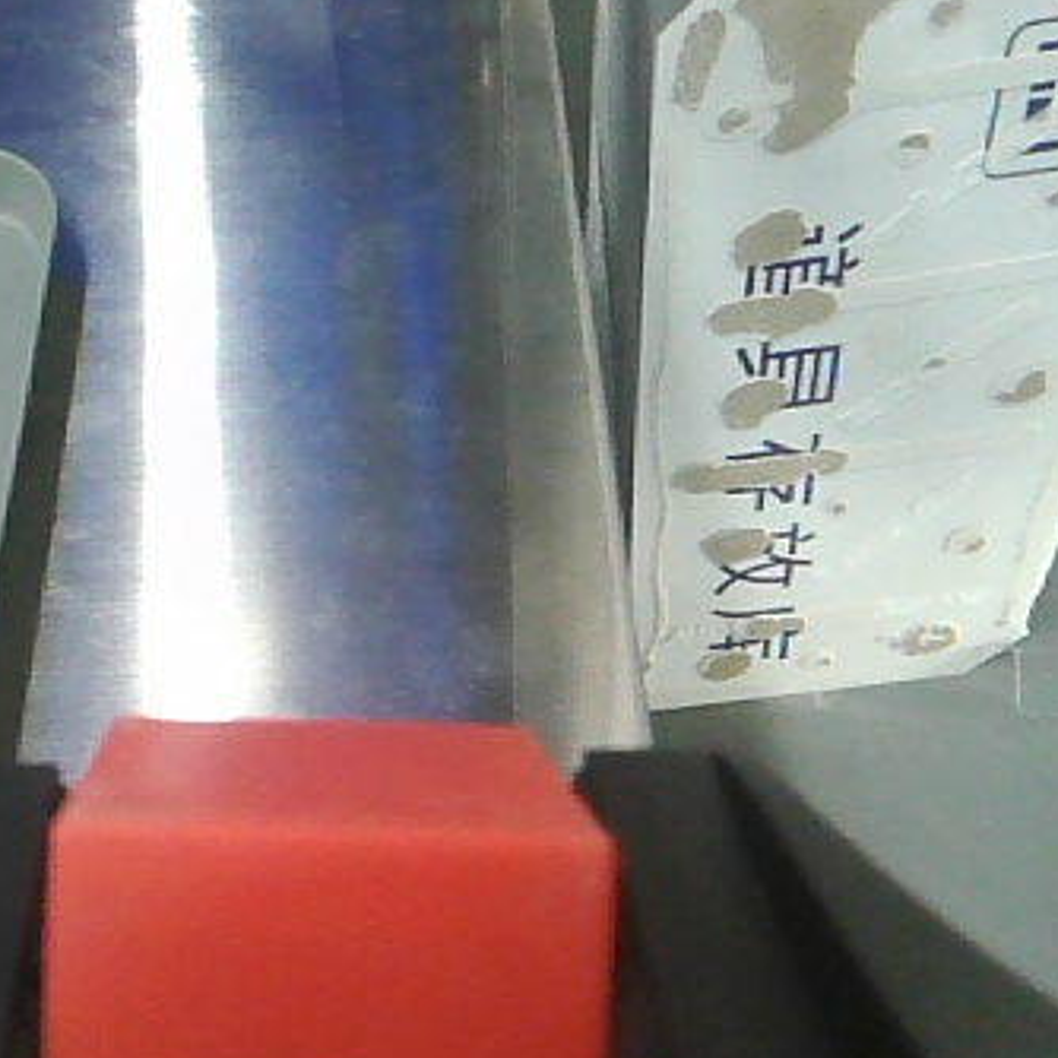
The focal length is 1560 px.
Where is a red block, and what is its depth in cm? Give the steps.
Location: (327, 980)
Edges: (45, 985), (609, 985)
Apparent span = 609 − 45 = 564 px
Actual span ≈ 3.2 cm
Depth = focal length × actual span / apparent span = 1560 × 3.2 / 564 = 8.9 cm
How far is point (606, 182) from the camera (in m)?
0.922
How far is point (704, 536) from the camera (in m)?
1.046
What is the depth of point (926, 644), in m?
1.147
